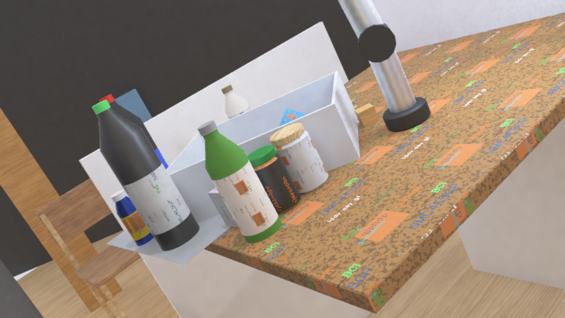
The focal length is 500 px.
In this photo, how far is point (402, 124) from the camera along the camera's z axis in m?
0.986

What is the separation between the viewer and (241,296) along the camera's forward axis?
1.727 meters

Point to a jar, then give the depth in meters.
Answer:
(299, 158), 0.904 meters

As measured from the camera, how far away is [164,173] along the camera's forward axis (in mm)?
978

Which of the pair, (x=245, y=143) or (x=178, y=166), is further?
(x=178, y=166)

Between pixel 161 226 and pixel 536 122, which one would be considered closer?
pixel 536 122

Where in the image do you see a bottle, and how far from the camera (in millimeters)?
(144,179), 946 millimeters

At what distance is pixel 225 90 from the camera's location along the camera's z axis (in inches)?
53.41

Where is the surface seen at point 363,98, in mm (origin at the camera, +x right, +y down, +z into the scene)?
(218, -162, 1352)

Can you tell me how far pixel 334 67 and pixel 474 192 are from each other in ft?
4.343

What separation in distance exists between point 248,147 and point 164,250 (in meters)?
0.265

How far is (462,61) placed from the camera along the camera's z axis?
124.1 centimetres

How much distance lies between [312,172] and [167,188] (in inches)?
11.23

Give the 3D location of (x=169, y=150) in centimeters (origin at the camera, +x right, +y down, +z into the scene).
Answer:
(-35.7, -2.7, 158.5)

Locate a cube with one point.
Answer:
(367, 115)

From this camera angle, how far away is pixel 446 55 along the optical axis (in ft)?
4.481

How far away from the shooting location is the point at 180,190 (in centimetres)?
104.1

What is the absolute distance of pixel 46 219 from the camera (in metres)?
2.669

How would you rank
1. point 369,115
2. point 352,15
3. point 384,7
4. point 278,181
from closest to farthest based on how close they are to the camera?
point 278,181, point 352,15, point 369,115, point 384,7

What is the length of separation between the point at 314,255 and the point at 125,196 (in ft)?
1.764
